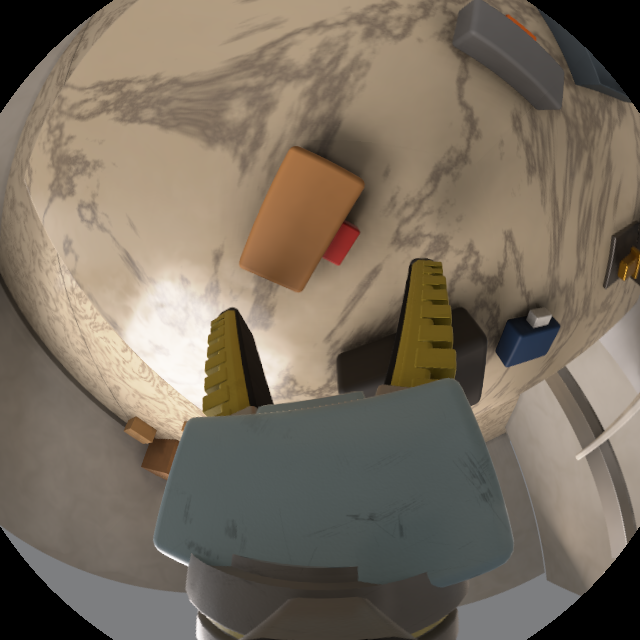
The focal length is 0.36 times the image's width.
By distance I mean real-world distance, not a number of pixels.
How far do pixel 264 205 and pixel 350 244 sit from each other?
54 mm

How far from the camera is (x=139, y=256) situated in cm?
15.0

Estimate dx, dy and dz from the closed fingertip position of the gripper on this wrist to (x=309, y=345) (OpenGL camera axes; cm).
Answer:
(-1.2, -3.4, -6.8)

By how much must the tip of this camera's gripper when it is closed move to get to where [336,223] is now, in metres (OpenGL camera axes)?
(0.006, 0.041, 0.023)

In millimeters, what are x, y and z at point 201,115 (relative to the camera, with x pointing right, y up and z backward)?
(-77, 133, -92)

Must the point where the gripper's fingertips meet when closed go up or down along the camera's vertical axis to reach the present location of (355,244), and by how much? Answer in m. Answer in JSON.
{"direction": "up", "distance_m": 0.041}

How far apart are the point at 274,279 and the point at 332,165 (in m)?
0.075

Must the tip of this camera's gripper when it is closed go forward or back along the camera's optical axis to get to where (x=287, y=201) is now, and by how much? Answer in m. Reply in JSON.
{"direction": "back", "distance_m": 0.031}

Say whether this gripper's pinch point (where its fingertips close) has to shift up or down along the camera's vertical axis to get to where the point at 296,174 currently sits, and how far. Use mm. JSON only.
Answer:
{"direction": "up", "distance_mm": 63}

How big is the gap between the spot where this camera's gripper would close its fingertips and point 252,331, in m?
0.088

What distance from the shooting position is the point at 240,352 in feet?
0.332

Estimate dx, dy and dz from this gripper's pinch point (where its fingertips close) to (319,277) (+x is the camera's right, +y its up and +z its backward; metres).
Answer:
(-0.003, 0.020, -0.027)

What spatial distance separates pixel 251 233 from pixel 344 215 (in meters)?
0.053

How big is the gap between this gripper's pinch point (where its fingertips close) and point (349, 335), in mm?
69

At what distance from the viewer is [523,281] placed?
161 mm

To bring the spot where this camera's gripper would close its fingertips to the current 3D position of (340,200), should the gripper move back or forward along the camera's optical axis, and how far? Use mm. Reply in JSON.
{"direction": "back", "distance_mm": 31}

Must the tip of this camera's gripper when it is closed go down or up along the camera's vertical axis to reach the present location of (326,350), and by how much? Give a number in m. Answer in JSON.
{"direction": "down", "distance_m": 0.039}

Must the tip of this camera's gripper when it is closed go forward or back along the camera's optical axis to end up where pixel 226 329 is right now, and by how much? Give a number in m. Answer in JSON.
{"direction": "back", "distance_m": 0.021}

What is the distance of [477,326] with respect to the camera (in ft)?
0.498

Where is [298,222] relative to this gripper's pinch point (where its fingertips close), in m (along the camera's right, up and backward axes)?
(-0.014, 0.042, 0.024)
